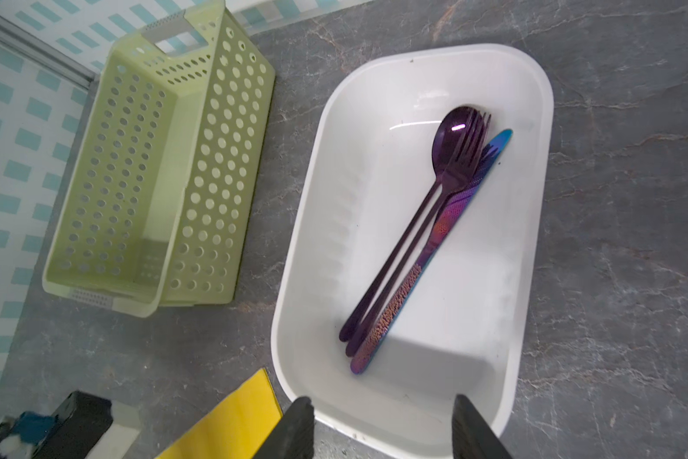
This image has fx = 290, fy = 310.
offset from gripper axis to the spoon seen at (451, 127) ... 6 cm to the right, 6 cm up
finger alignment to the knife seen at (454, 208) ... 6 cm to the right, 1 cm up
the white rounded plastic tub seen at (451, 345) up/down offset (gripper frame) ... 8 cm down
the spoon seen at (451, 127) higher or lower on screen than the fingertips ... Higher
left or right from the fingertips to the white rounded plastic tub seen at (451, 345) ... Right
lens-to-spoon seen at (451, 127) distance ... 23 cm
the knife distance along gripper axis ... 17 cm
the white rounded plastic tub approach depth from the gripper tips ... 11 cm
